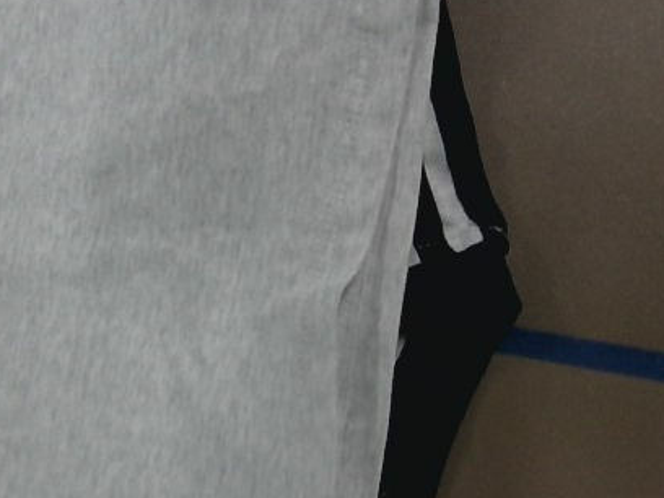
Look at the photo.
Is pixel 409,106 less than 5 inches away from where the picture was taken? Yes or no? No
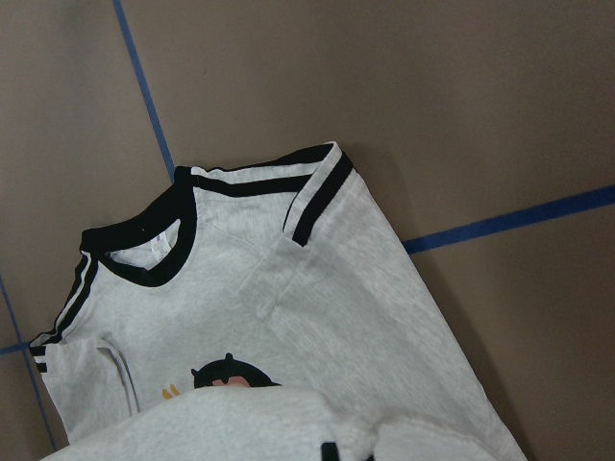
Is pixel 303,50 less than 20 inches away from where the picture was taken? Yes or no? Yes
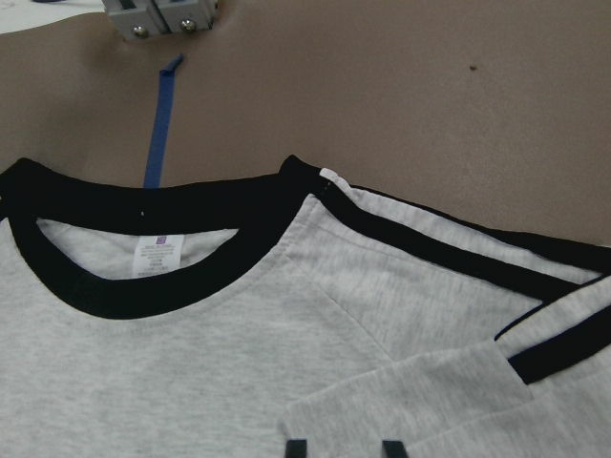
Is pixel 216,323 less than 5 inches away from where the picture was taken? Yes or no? No
